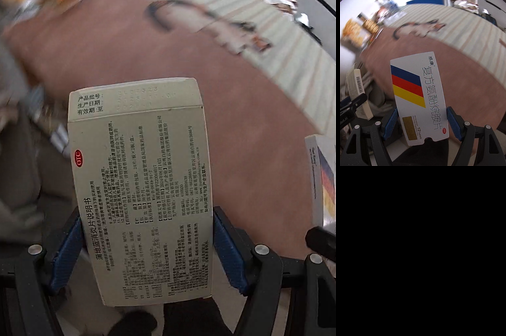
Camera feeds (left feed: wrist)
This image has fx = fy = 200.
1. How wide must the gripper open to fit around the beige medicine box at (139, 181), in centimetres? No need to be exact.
7
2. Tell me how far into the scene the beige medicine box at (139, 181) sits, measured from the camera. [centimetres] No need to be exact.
10
